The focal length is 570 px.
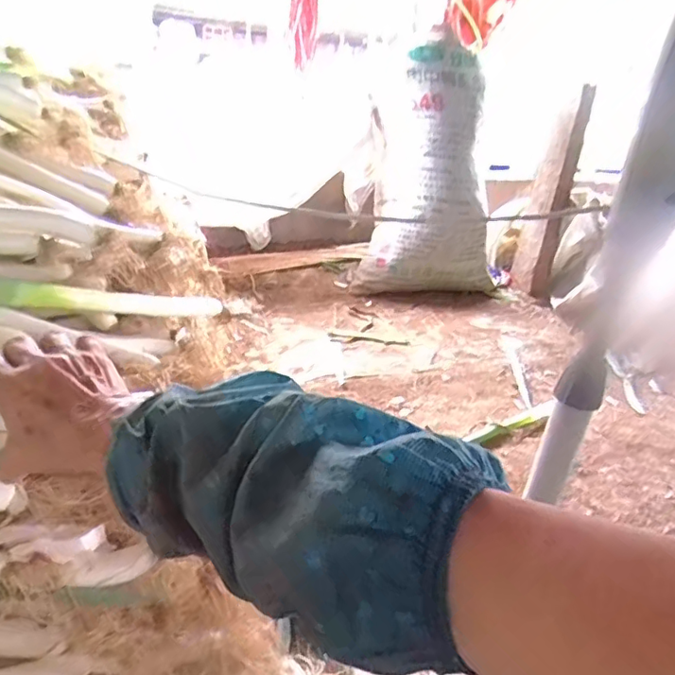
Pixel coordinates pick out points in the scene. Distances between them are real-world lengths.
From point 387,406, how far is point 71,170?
81.4cm

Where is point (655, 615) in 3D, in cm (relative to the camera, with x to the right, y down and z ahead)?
(9.7, 8.5, 17.5)

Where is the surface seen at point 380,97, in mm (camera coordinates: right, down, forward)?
(133, -743, 1777)

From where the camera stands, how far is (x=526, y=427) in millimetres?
1199

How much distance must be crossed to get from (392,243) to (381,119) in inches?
15.09

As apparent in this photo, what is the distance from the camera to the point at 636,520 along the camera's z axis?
105.6 centimetres

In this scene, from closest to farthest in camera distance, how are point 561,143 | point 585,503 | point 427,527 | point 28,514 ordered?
point 427,527 → point 28,514 → point 585,503 → point 561,143

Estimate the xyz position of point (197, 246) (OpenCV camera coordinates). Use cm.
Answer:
(-31.4, -20.4, 128.4)

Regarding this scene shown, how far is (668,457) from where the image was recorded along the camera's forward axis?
3.991 ft

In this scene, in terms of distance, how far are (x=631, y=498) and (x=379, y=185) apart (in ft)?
3.798

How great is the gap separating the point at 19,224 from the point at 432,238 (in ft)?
4.355

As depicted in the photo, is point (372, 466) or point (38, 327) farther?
point (38, 327)

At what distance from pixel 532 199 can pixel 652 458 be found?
884mm

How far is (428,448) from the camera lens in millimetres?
244

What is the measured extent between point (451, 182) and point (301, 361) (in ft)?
2.305

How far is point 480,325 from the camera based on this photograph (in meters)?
1.647

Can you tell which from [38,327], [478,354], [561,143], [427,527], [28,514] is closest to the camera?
[427,527]

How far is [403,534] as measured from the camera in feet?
0.726

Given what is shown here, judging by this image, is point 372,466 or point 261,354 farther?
point 261,354

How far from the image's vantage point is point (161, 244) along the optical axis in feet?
2.194

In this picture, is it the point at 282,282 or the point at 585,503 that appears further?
the point at 282,282

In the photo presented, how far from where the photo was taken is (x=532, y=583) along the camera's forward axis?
7.71 inches

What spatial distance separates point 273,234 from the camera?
1969mm
